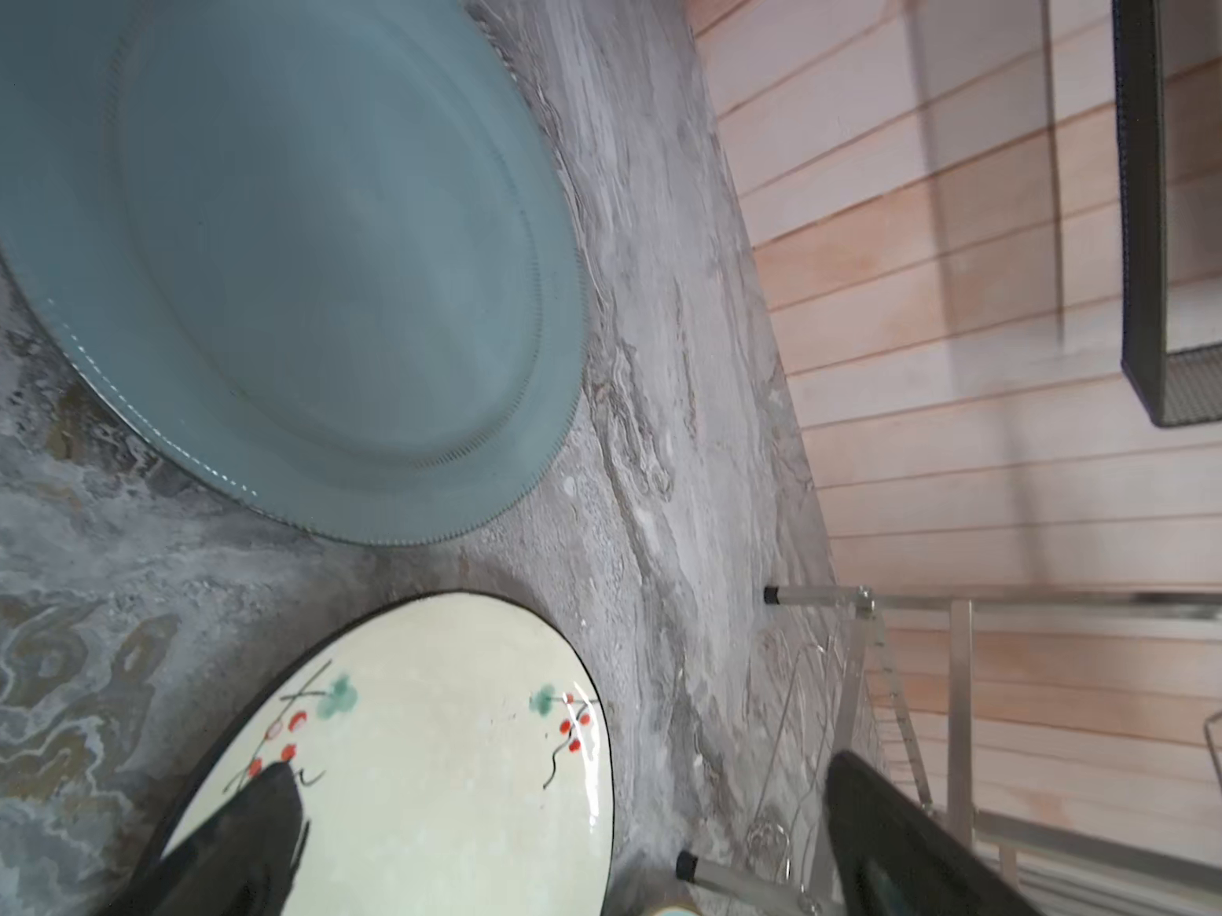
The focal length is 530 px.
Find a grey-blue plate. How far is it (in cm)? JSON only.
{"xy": [279, 261], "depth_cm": 17.8}
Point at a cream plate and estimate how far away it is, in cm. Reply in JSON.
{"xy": [444, 775], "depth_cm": 20.4}
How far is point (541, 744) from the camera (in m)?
0.241
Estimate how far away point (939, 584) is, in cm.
62.0
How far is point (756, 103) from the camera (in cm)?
48.1
